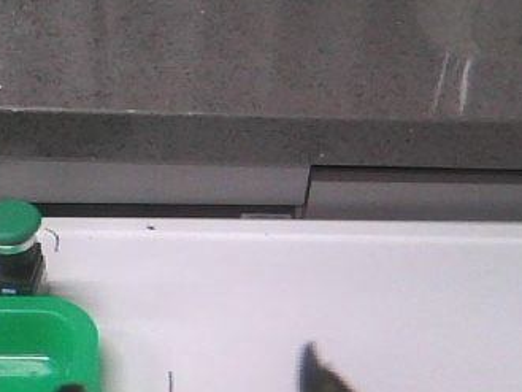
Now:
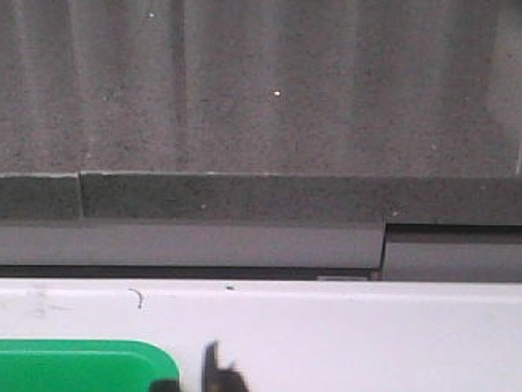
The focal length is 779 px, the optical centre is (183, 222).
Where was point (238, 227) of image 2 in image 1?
[160, 165]
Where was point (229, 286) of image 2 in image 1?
[150, 225]
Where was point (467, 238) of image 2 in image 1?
[391, 177]
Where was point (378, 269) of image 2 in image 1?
[302, 205]
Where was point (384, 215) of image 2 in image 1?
[311, 156]
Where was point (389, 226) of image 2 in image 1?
[315, 166]
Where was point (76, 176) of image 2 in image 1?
out of view
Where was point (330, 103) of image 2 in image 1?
[258, 26]
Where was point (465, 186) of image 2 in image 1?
[393, 128]
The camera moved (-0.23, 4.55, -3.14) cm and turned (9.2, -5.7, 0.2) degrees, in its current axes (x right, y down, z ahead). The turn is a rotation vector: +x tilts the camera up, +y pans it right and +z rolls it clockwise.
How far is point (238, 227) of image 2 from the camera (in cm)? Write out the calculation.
In image 1: (160, 165)
Lens distortion: small
Corrected for the turn = (160, 165) rotated by (-9.2, 5.7, -0.2) degrees = (238, 290)
Parallax in y = 290 − 227 = 63 px
Pixels from centre = 290 − 222 = 68 px
Depth = (focal length × move down − pixels from centre × move ahead) ÷ parallax = (779 × 4.55 − 68 × (-3.14)) ÷ 63 = (3544.45 − (-213.52)) ÷ 63 = 3757.97 ÷ 63 = 59.7 cm
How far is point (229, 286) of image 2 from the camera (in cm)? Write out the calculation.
In image 1: (150, 225)
Lens distortion: small
Corrected for the turn = (150, 225) rotated by (-9.2, 5.7, -0.2) degrees = (228, 351)
Parallax in y = 351 − 286 = 65 px
Pixels from centre = 351 − 222 = 129 px
Depth = (focal length × move down − pixels from centre × move ahead) ÷ parallax = (779 × 4.55 − 129 × (-3.14)) ÷ 65 = (3544.45 − (-405.06)) ÷ 65 = 3949.51 ÷ 65 = 60.8 cm
